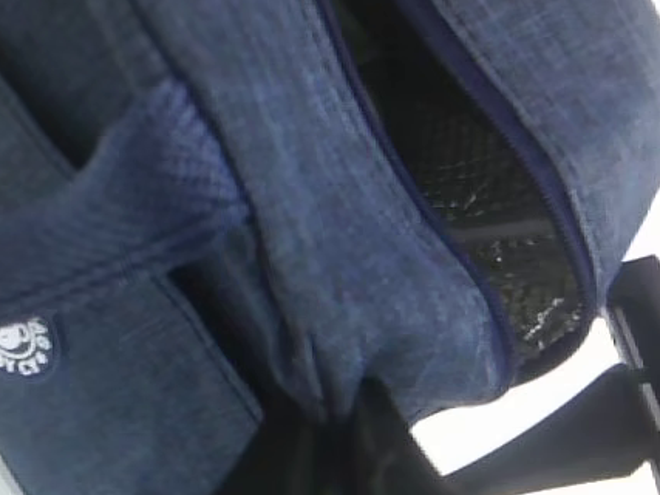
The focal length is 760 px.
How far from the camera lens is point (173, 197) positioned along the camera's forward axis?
9.3 cm

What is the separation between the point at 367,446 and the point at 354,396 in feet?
0.046

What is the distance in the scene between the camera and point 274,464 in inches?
3.54

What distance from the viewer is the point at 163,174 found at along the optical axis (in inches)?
3.61

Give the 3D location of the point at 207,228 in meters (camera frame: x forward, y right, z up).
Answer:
(0.095, -0.015, 0.002)

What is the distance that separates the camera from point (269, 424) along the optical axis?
0.328ft

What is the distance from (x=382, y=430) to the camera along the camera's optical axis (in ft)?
0.323

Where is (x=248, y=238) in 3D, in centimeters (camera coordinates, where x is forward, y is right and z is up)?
(9.9, -1.1, 0.1)

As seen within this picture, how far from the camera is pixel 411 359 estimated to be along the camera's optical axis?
0.113m

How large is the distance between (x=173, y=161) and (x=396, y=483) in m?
0.045

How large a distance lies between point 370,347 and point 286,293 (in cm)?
1.6

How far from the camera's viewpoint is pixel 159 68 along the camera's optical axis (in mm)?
88

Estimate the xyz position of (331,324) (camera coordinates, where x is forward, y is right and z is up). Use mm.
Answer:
(101, 0, -10)

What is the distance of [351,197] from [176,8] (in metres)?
0.032

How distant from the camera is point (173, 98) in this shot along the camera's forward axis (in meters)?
0.088

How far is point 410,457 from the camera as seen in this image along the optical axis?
0.092 meters
